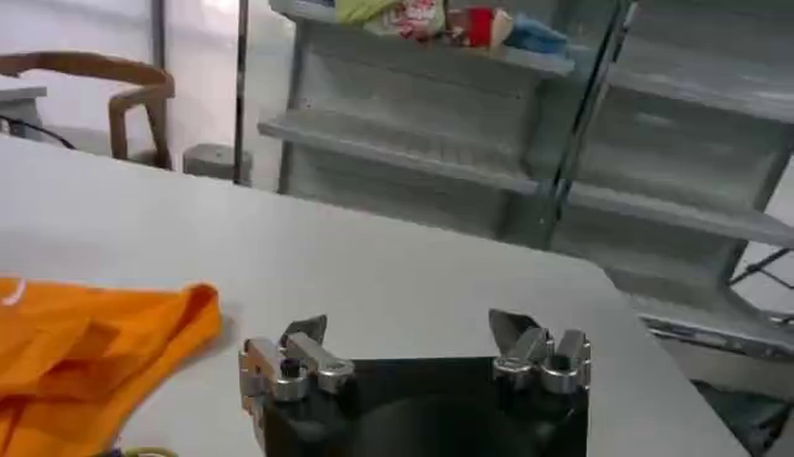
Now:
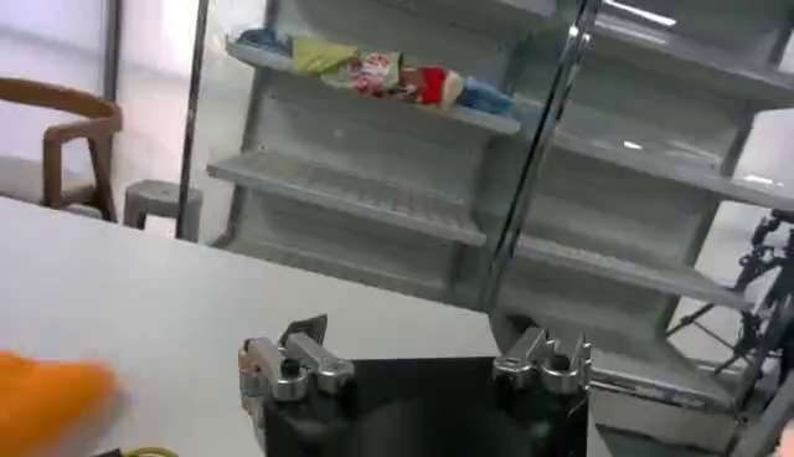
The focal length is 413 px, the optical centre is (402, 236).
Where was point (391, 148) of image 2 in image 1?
[436, 98]
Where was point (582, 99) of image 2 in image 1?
[642, 32]
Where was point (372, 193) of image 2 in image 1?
[419, 144]
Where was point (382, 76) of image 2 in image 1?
[427, 20]
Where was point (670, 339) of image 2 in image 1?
[734, 288]
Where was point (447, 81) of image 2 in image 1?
[495, 20]
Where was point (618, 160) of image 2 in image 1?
[682, 97]
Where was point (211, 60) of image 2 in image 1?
[255, 19]
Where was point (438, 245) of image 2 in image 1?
[486, 196]
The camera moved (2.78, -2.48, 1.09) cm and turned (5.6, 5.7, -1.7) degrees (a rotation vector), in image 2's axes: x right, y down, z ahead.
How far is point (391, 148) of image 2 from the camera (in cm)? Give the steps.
In image 1: (436, 98)
Lens distortion: small
Without the rotation = (436, 98) rotated by (-5.6, -5.7, 1.7) degrees = (398, 142)
Shift in x = 398 − 391 = 7 px, too small to triangulate
Estimated depth ≈ 159.1 cm
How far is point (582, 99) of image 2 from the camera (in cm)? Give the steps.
In image 1: (642, 32)
Lens distortion: small
Without the rotation = (642, 32) rotated by (-5.6, -5.7, 1.7) degrees = (587, 95)
Shift in x = 587 − 582 = 5 px, too small to triangulate
Estimated depth ≈ 144.7 cm
